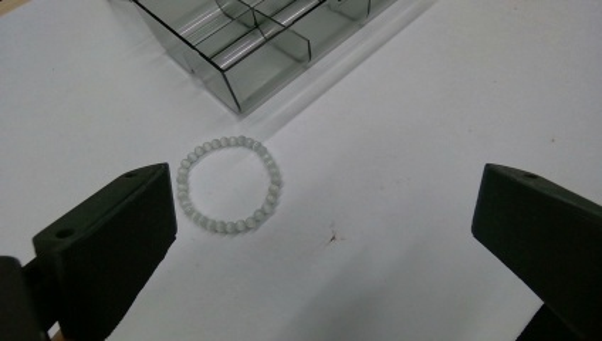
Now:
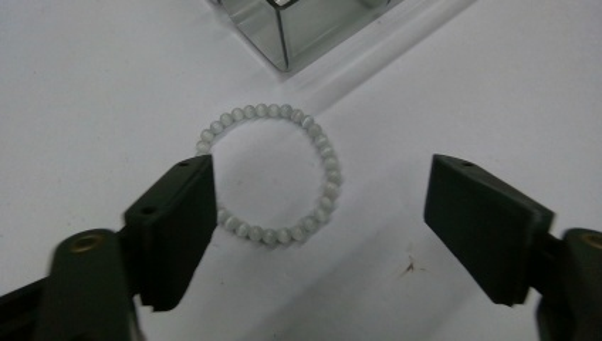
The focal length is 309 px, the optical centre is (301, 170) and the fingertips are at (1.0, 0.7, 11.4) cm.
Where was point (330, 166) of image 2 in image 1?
[273, 174]
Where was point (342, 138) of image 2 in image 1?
[283, 154]
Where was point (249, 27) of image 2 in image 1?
[214, 86]
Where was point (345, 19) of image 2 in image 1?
[282, 72]
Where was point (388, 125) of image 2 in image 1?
[316, 141]
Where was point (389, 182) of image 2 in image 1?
[317, 180]
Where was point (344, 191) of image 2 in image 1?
[285, 190]
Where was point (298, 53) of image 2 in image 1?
[245, 99]
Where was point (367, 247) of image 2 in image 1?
[301, 228]
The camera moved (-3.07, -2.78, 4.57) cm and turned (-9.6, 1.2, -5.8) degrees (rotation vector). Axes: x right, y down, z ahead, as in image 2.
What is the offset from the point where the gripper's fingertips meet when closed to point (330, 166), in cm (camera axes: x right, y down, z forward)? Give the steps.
Match in image 1: (273, 174)
Lens distortion: small
Corrected for the turn = (273, 174) rotated by (9.6, -1.2, 5.8) degrees = (268, 119)
Shift in x = 268 - 330 = -62 px
Pixels from centre = 268 - 301 = -33 px
Depth = (focal length * move right - pixels from centre * move ahead) / shift = (309 * (-3.07) - (-33) * 4.57) / (-62) = (-948.63 - (-150.81)) / (-62) = -797.82 / (-62) = 12.9 cm
Right of the camera = (x - centre x) * depth / focal length = (330 - 301) * 12.9 / 309 = 1.2 cm
Down from the camera = (y - centre y) * depth / focal length = (166 - 170) * 12.9 / 309 = -0.2 cm
From the fingertips = (right, down, depth) - fingertips = (1.2, -0.2, 12.9) - (1.0, 0.7, 11.4) = (0.2, -0.9, 1.5) cm
Between the fingers? no
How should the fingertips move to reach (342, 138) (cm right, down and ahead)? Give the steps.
Match in image 1: (283, 154)
Lens distortion: small
Corrected for the turn = (283, 154) rotated by (9.6, -1.2, 5.8) degrees = (280, 99)
Shift in x = 280 - 342 = -62 px
Pixels from centre = 280 - 301 = -21 px
Depth = (focal length * move right - pixels from centre * move ahead) / shift = (309 * (-3.07) - (-21) * 4.57) / (-62) = (-948.63 - (-95.97)) / (-62) = -852.66 / (-62) = 13.8 cm
Right of the camera = (x - centre x) * depth / focal length = (342 - 301) * 13.8 / 309 = 1.8 cm
Down from the camera = (y - centre y) * depth / focal length = (138 - 170) * 13.8 / 309 = -1.4 cm
From the fingertips = (right, down, depth) - fingertips = (1.8, -1.4, 13.8) - (1.0, 0.7, 11.4) = (0.8, -2.1, 2.4) cm
Between the fingers? no
